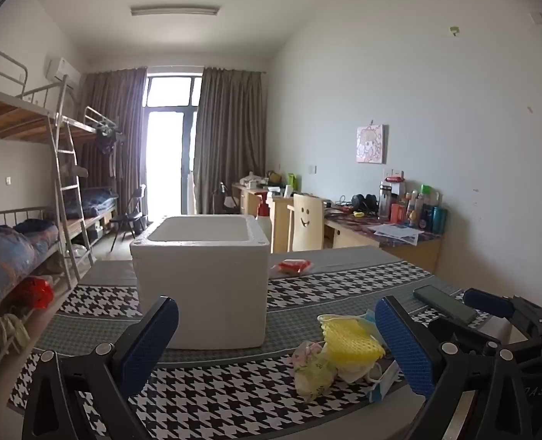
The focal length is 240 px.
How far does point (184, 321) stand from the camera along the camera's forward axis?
27.7cm

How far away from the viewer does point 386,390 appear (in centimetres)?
19.9

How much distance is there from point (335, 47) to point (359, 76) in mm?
591

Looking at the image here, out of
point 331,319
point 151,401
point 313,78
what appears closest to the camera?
point 151,401

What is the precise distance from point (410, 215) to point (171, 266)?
1.320m

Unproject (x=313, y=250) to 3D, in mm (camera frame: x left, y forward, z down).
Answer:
(-136, 746, 99)

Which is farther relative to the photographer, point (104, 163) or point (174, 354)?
point (104, 163)

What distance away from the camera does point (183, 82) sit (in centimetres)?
342.3

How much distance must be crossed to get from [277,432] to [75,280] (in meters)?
2.363

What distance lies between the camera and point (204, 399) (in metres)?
0.207

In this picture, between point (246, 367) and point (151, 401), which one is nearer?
point (151, 401)

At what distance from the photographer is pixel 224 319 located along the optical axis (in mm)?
287

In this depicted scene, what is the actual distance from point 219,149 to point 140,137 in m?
1.356

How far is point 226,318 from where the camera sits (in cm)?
28.7

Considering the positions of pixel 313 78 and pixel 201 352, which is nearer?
pixel 201 352

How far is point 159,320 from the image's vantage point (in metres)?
0.082

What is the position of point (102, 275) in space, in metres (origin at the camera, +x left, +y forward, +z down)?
(0.418, 0.466, 0.133)

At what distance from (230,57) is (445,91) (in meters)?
3.664

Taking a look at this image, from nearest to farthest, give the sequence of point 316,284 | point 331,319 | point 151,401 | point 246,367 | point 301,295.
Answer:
point 151,401 → point 246,367 → point 331,319 → point 301,295 → point 316,284

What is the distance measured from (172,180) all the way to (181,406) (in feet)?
12.955

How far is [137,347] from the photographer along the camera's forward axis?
0.065 meters

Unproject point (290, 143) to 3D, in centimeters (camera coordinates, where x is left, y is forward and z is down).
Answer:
(-25.0, 304.2, -102.4)

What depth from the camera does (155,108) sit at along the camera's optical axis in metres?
3.335
